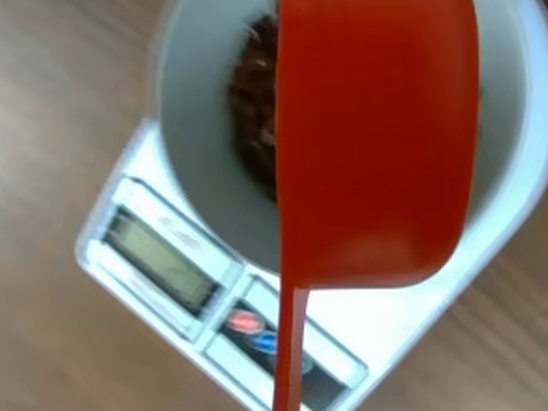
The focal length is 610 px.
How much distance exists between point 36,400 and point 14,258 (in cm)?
8.6

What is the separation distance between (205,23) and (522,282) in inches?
6.73

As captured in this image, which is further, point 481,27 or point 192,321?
point 192,321

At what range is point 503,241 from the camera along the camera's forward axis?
25.3 cm

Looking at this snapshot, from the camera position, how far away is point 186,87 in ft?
0.728

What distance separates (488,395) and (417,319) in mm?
57

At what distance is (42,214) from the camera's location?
0.340 meters

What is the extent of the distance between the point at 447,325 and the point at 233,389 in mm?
109

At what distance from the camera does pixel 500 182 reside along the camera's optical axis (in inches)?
7.26

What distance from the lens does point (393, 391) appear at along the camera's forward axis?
287mm

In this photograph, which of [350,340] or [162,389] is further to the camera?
[162,389]

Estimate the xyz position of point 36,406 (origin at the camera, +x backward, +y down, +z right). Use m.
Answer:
(-0.359, 0.120, -0.141)

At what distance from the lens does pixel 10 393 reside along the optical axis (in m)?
0.365

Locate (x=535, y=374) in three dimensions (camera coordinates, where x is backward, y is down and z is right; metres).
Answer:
(-0.265, 0.076, 0.118)

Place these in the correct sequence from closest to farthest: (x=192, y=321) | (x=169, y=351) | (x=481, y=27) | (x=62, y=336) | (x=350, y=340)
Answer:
(x=481, y=27) → (x=350, y=340) → (x=192, y=321) → (x=169, y=351) → (x=62, y=336)

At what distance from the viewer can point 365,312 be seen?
26.3cm

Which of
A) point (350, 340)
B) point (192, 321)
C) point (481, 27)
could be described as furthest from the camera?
point (192, 321)

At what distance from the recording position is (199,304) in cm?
29.5

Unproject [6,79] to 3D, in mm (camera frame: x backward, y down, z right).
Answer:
(-336, -67, -143)

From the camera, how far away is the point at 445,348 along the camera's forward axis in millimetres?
277

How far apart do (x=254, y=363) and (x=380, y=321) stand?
0.222 feet

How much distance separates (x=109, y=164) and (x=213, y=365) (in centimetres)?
11.7

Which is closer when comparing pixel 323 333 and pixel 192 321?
pixel 323 333
